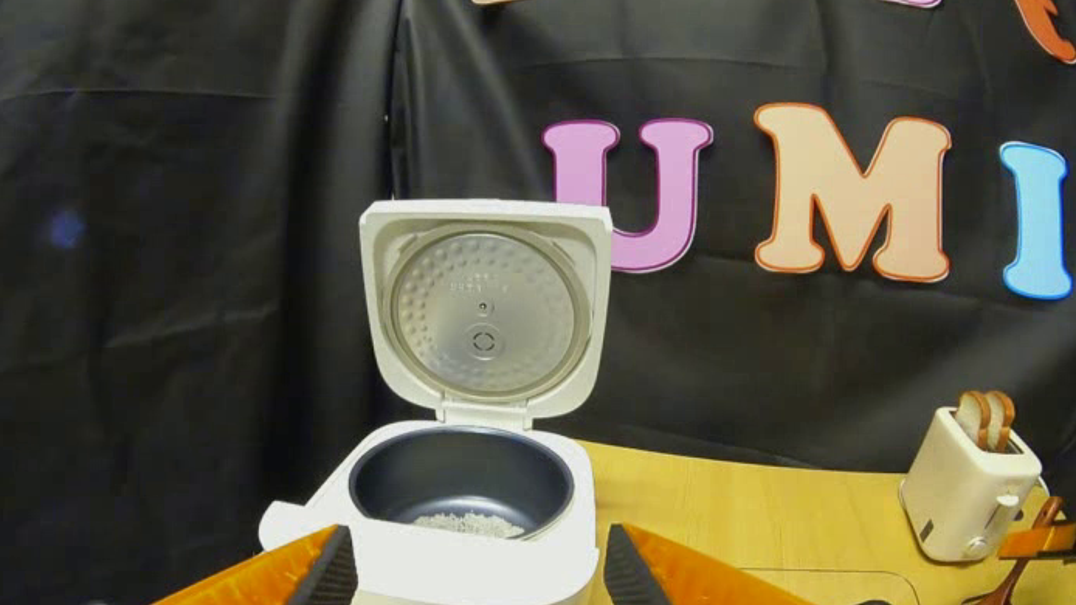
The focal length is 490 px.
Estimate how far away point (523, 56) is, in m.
0.814
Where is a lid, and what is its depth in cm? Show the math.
Pixel: (482, 269)
Endpoints: (368, 309), (603, 318)
Apparent span = sqrt((603 - 368)**2 + (318 - 309)**2) = 235 px
Physical span ~ 22.8 cm
Distance from the camera = focal length * physical span / apparent span = 490 * 22.8 / 235 = 47.5 cm
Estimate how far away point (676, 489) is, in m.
0.611
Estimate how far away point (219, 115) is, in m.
0.587
